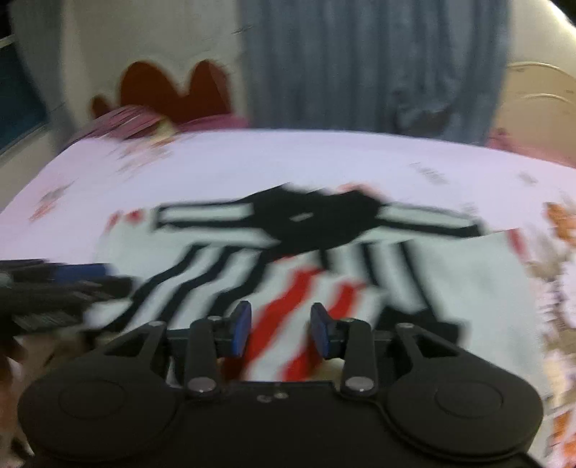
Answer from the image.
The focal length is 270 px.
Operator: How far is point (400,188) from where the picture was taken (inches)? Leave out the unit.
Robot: 12.7
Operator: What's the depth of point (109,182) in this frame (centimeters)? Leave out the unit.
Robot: 41.8
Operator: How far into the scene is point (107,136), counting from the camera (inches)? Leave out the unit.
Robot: 43.5
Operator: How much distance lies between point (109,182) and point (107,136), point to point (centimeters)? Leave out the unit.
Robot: 101.8
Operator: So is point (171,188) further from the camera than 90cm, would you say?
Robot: no
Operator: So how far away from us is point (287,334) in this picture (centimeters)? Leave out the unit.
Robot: 17.9
